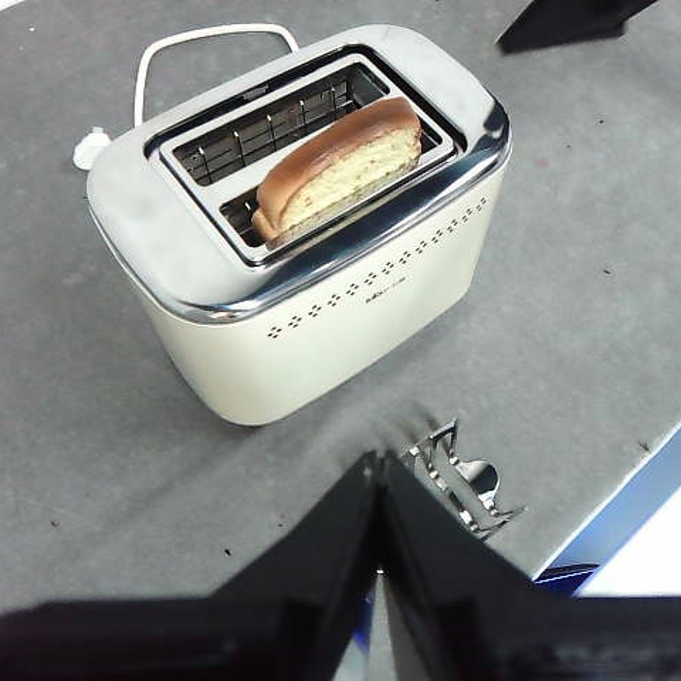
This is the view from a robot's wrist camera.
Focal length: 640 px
Q: Can you estimate how long the bread is? Roughly is fine. Write numbers in words.
A: Eleven centimetres.
Q: Where along the depth axis is the toaster, counting from the camera? Roughly is fine. Write numbers in words.
A: Thirty-six centimetres.
Q: depth of the bread
Roughly is fine. Write numbers in words.
A: Thirty-five centimetres.
